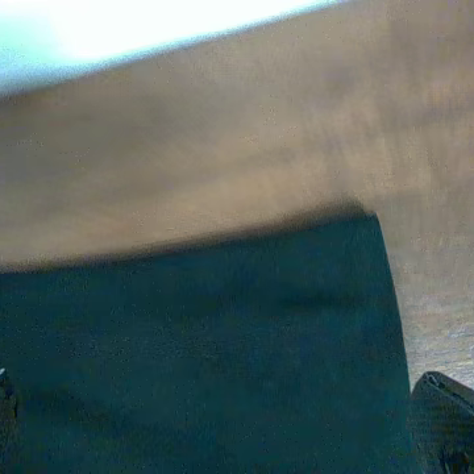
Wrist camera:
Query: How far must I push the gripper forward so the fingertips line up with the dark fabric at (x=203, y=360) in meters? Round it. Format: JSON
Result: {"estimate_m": 0.13}
